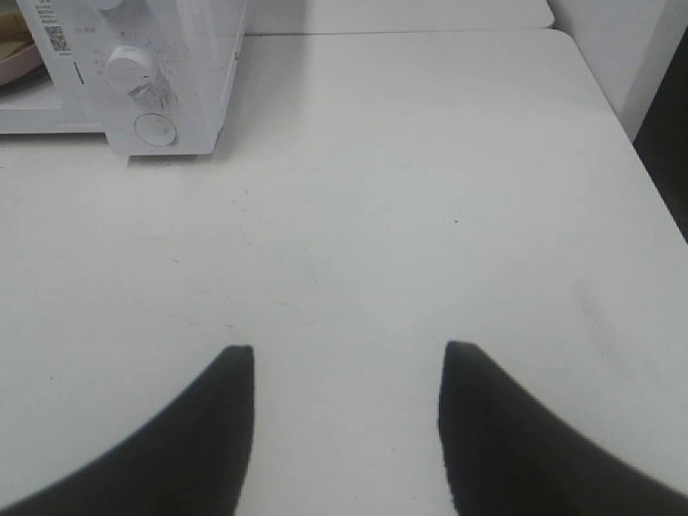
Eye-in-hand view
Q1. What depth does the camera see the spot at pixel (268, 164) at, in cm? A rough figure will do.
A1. ~54 cm

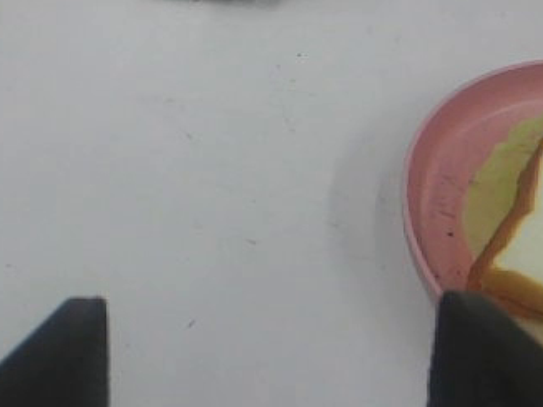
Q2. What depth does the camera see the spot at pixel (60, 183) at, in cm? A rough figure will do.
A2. ~46 cm

